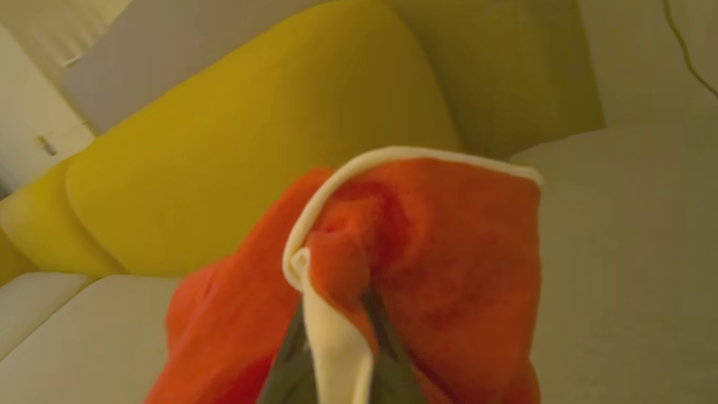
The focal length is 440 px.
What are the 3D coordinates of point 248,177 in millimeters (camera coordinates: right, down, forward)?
(-180, -39, 717)

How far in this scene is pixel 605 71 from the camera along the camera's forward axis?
2.796 ft

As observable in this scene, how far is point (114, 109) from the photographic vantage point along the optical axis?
1.519m

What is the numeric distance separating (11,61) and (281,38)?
167.5 centimetres

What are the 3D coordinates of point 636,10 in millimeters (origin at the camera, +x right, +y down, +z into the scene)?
(460, -316, 775)

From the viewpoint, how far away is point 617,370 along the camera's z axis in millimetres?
314

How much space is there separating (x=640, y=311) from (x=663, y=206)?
0.144 m

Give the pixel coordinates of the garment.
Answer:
(445,271)

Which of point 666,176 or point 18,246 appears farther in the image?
point 18,246

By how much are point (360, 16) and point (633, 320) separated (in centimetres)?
51.4

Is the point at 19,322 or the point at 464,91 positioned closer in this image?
the point at 464,91

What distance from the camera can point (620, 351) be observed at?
326 millimetres

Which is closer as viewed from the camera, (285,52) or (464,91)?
(285,52)

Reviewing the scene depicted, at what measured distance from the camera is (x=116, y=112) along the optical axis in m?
1.529

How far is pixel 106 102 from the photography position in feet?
4.992

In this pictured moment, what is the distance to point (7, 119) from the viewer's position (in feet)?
6.980

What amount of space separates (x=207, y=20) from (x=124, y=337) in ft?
2.343

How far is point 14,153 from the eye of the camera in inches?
95.47
